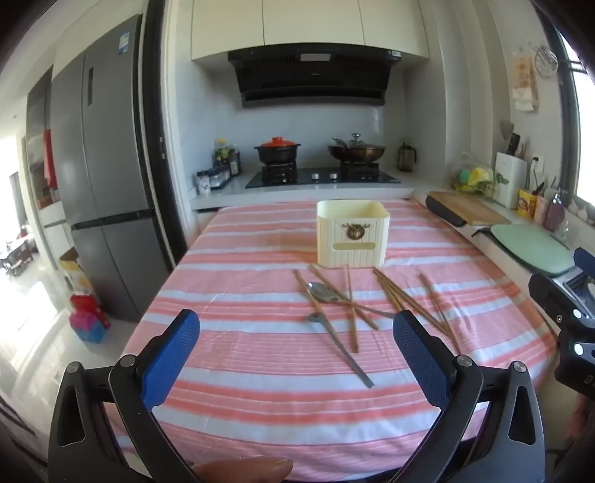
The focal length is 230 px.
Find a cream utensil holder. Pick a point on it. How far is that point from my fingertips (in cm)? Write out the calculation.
Where the fingertips would meet: at (295, 305), depth ≈ 13.1 cm
Cream utensil holder: at (352, 229), depth ≈ 46.8 cm
Ahead = object depth - fingertip depth = 46.8 - 13.1 = 33.7 cm
Right of the fingertips ≈ 11.9 cm
Down from the fingertips ≈ -7.0 cm
Straight-line distance = √(ahead² + right² + down²) = √(33.7² + 11.9² + (-7.0)²) = 36.4 cm
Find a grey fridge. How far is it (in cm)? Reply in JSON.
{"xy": [126, 249], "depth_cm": 99.5}
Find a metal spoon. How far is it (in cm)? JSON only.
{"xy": [319, 317], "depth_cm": 38.7}
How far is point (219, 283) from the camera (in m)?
0.491
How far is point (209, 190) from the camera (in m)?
1.004
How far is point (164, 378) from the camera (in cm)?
6.9
